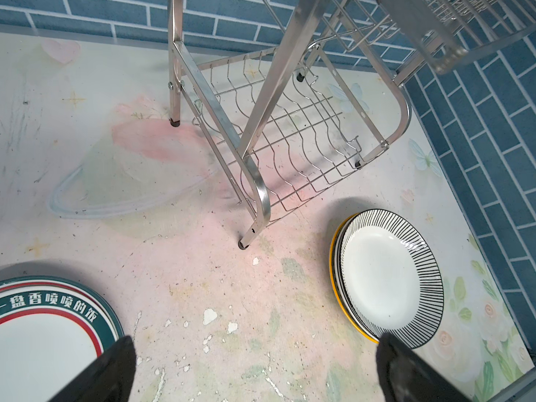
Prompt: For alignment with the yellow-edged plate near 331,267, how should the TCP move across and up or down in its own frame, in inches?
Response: 4.6 in to the right, 6.9 in down.

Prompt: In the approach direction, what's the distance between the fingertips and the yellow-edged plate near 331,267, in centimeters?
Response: 23.2 cm.

